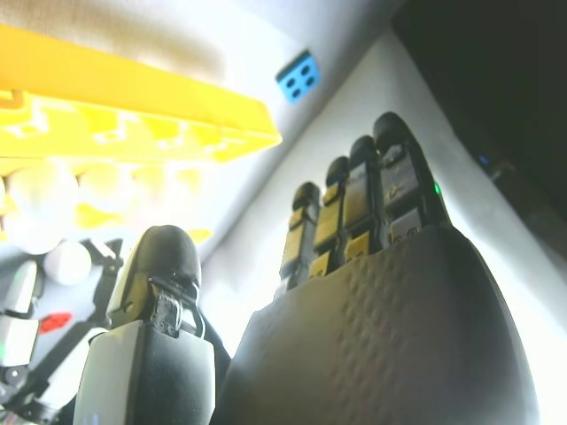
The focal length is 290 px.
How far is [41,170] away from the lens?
184 millimetres

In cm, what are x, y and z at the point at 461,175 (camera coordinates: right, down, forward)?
(17.0, -4.8, 30.5)

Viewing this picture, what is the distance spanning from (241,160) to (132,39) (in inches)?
7.61

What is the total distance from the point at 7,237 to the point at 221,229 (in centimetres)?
30.0

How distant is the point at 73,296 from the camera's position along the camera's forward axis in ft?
1.258

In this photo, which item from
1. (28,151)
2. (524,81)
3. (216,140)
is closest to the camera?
(28,151)

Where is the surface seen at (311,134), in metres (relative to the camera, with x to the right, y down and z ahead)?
(0.015, -0.121, 0.400)

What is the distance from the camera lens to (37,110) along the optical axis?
14.0cm

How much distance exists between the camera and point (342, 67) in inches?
13.45

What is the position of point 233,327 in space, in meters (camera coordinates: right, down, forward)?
(-0.127, 0.203, 0.547)

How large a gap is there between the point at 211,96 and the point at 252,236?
1.019ft

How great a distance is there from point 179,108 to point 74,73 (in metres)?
0.054

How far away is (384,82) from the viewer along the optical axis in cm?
33.5

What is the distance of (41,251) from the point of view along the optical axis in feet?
0.701

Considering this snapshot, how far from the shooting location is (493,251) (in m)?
0.283

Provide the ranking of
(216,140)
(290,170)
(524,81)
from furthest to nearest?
(290,170) > (524,81) > (216,140)

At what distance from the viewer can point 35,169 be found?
0.183 m

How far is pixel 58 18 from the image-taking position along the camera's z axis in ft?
0.488

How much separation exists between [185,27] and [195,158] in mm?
108

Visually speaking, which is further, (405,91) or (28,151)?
(405,91)

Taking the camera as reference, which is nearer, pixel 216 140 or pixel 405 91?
pixel 216 140

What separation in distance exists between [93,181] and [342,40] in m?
0.273

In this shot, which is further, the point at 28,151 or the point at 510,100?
the point at 510,100
